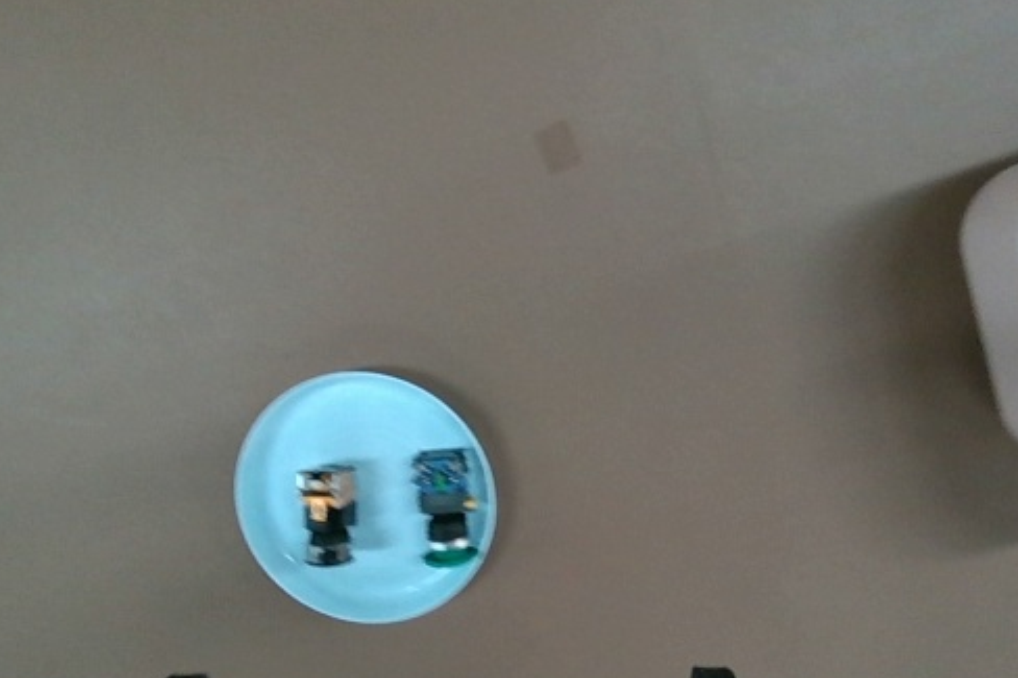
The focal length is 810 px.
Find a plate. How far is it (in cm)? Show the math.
Position in the image: (282, 539)
Opposite edges: (234, 497), (497, 497)
Span in pixels = 497 - 234 = 263 px
Actual span: about 19.1 cm
Depth = focal length * actual span / span in pixels = 810 * 19.1 / 263 = 58.8 cm
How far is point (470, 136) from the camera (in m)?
0.537
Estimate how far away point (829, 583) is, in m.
0.569
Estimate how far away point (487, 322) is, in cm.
55.8
